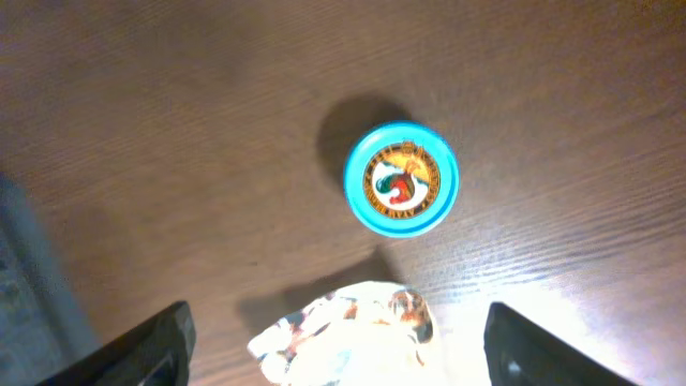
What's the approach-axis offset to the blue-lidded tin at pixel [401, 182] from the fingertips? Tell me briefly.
The blue-lidded tin is 5.3 in ahead.
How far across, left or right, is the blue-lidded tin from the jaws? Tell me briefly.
Maybe 1.5 in right.
